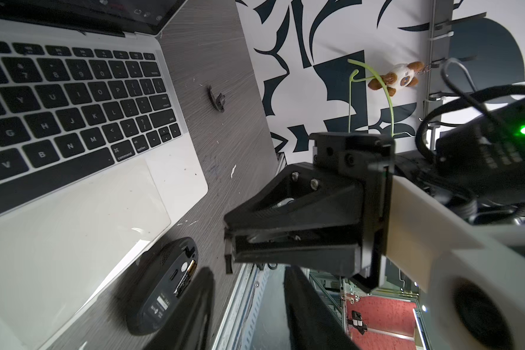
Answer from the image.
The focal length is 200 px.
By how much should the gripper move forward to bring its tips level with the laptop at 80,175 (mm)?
Roughly 88 millimeters
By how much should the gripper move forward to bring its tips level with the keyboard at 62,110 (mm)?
Roughly 104 millimeters
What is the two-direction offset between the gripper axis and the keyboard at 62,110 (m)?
Left 0.153 meters and up 0.052 meters
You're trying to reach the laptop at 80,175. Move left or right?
Left
